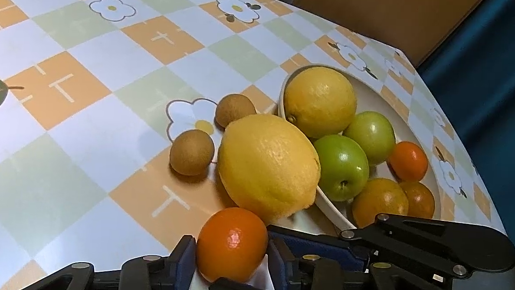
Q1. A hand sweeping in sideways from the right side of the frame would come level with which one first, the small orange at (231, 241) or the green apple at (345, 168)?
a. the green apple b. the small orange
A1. a

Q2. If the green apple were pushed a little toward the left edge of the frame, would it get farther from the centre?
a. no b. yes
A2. a

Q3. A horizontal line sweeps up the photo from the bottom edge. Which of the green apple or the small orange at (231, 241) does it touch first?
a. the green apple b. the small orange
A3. b

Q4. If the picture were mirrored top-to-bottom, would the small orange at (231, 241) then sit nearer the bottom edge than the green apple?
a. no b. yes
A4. a

